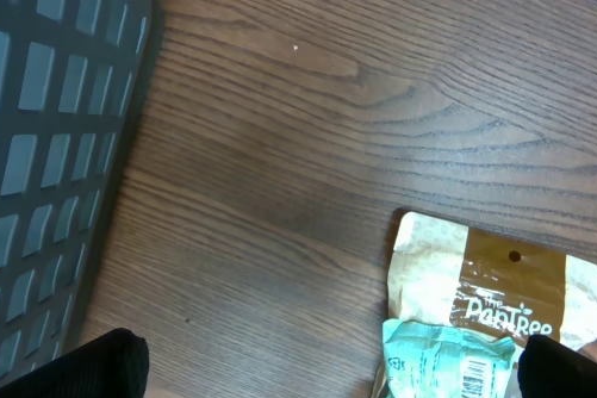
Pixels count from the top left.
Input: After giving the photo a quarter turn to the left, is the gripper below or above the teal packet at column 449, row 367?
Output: below
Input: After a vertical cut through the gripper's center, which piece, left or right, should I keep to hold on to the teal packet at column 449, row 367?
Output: right
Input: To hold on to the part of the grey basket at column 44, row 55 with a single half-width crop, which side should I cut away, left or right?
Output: right
